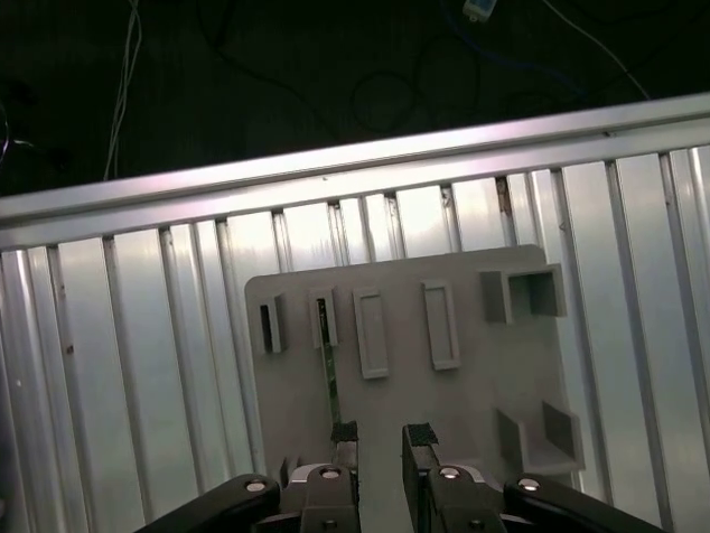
For this image, is point (160,103) less than 300cm away from the camera? (Y/N) Answer: Y.
Is point (34,161) located more distant from the camera compared to point (299,243)? (Y/N) Answer: Y.
Can you tell if point (618,127) is closer to the camera than point (319,55)? (Y/N) Answer: Y.
depth from camera for point (66,398) Answer: 30.4cm.
